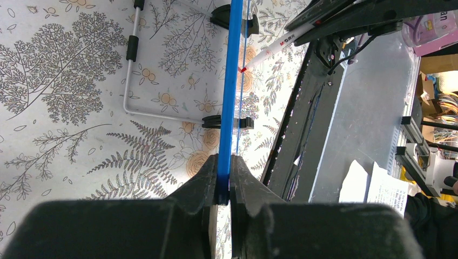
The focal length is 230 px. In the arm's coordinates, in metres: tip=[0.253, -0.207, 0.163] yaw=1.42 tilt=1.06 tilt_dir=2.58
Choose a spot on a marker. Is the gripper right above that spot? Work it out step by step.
Marker: at (288, 38)
Where the gripper would land: (152, 153)
Error right in the image: about 0.080 m
Error up in the image: about 0.109 m
Image right, in the arm's axes = (cos(yaw), sin(yaw)) = (cos(1.42), sin(1.42)) = (0.150, 0.989)
Image up, in the arm's axes = (-sin(yaw), cos(yaw)) = (-0.989, 0.150)
Move = error right * image right + error up * image up = 0.080 * (0.150, 0.989) + 0.109 * (-0.989, 0.150) = (-0.096, 0.095) m
Target = tip + move = (0.253, -0.207) + (-0.096, 0.095) = (0.157, -0.112) m
Distance to move = sqrt((-0.096)^2 + 0.095^2) = 0.135 m
Lined up (within 0.02 m)? 0.135 >= 0.02, so no
